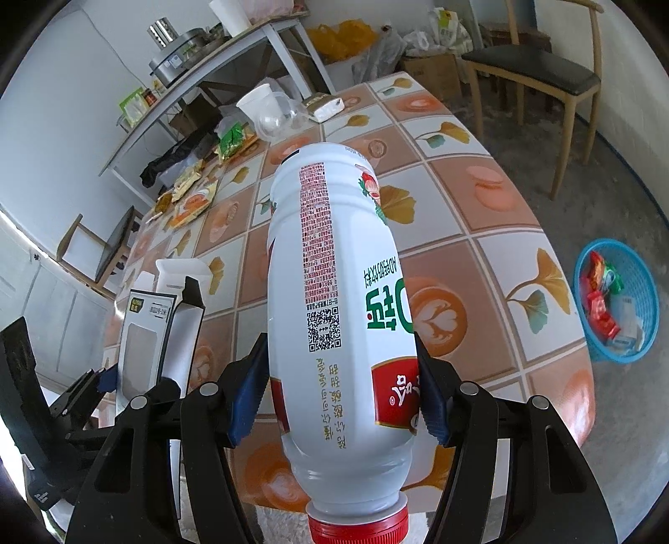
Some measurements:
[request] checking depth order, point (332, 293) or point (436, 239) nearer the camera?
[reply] Point (332, 293).
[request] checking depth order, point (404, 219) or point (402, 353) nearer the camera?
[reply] Point (402, 353).
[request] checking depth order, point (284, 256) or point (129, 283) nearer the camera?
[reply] Point (284, 256).
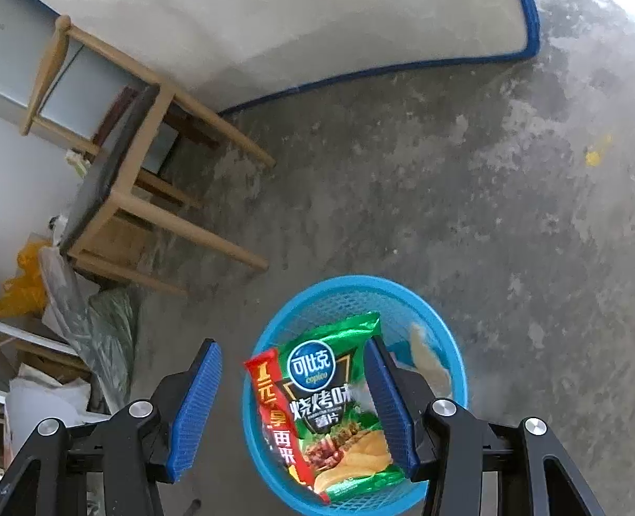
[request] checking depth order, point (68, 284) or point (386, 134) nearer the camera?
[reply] Point (386, 134).
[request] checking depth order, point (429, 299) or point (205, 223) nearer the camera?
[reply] Point (429, 299).
